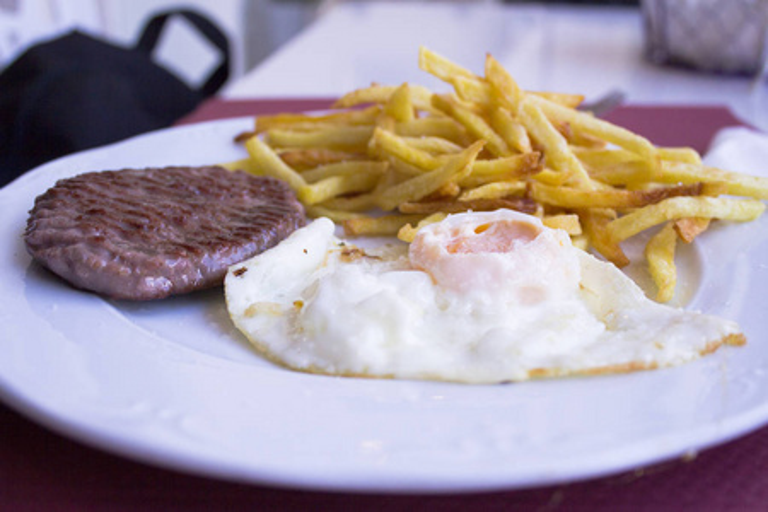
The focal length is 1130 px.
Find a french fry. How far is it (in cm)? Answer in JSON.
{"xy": [608, 195], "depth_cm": 40.2}
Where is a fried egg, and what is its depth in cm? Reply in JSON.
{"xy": [456, 308], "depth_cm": 33.3}
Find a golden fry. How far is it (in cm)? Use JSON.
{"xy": [378, 226], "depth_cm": 41.5}
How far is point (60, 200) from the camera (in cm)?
37.4
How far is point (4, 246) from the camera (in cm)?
37.0
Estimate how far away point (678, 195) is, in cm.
40.4
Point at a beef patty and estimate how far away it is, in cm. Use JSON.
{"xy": [157, 229], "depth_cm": 36.4}
